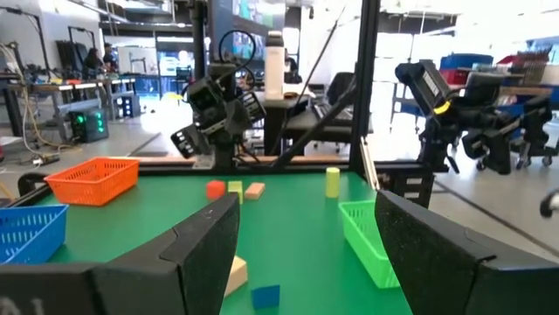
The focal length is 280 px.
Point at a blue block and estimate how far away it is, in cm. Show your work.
Position in the image: (265, 294)
Endpoints: (251, 299), (278, 295)
Apparent size = √((278 - 251)² + (299 - 295)²) = 27 px
Physical size ≈ 3.1 cm
Distance = focal length · physical size / apparent size = 280 · 3.1 / 27 = 32.1 cm
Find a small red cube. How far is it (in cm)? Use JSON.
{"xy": [216, 187], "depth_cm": 59.7}
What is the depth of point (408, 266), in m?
0.085
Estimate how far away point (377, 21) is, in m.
0.685
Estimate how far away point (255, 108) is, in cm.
53.6
